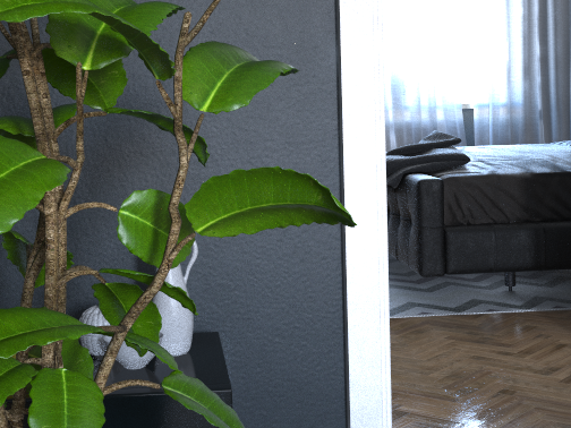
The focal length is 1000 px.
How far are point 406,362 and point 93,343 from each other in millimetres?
1649

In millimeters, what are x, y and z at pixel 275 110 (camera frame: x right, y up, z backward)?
(-22, 238, -2295)

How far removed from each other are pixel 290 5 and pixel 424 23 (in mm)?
4746

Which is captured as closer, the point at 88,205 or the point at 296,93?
the point at 88,205

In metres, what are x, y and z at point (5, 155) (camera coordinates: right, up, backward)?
(-0.29, 0.06, -1.04)

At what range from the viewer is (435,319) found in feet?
13.4

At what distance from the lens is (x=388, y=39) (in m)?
6.85

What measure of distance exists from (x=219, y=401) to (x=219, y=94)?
1.26 feet

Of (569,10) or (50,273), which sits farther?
(569,10)

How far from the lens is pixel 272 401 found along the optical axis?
2.37 metres

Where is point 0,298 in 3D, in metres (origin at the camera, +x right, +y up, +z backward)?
(-0.65, -0.19, -2.27)

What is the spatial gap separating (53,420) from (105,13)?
446 mm

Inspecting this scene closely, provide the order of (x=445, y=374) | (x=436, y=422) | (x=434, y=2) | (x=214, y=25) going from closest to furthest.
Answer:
(x=214, y=25) < (x=436, y=422) < (x=445, y=374) < (x=434, y=2)

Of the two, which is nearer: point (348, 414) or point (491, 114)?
point (348, 414)

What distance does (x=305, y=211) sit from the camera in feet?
3.76

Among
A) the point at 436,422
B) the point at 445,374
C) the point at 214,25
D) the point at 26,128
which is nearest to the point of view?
the point at 26,128

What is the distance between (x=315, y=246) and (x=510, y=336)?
65.9 inches

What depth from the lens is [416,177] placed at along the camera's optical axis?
4247 mm

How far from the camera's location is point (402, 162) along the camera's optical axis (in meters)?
4.45

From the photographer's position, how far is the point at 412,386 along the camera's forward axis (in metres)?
3.17

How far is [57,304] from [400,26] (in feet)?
19.6

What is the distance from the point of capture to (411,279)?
16.4ft

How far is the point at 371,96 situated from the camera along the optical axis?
2.28 meters
